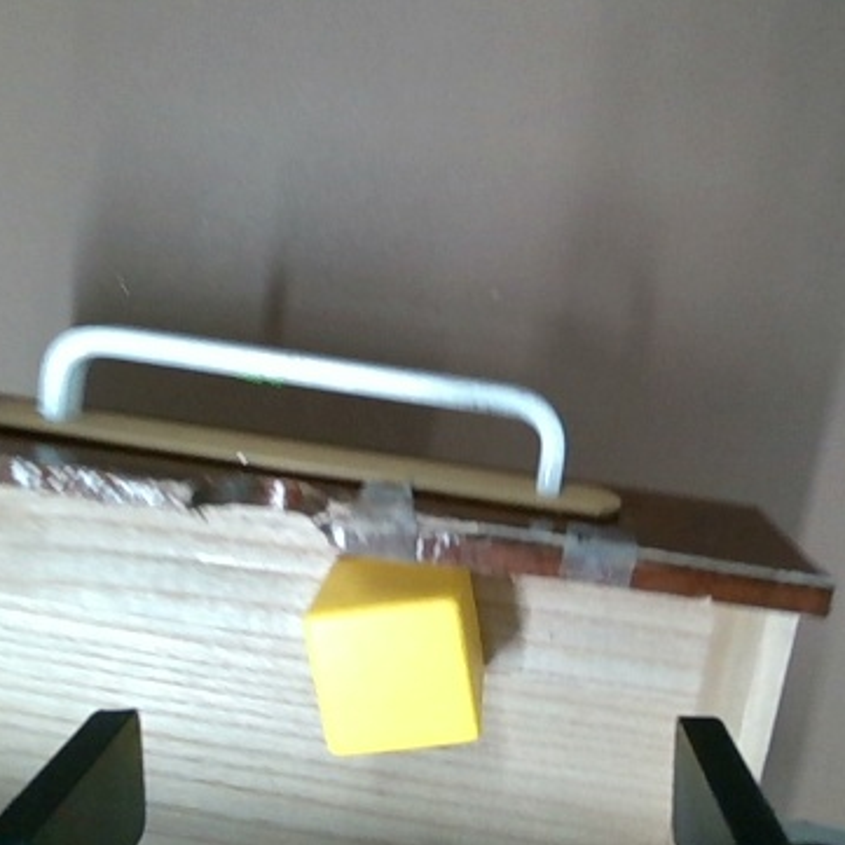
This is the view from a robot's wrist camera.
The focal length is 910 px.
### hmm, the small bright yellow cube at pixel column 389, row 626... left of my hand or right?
Left.

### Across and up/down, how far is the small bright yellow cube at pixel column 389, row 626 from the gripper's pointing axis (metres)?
0.015 m to the left / 0.021 m down.

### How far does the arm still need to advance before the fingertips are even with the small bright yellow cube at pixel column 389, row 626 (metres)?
Roughly 0.114 m.

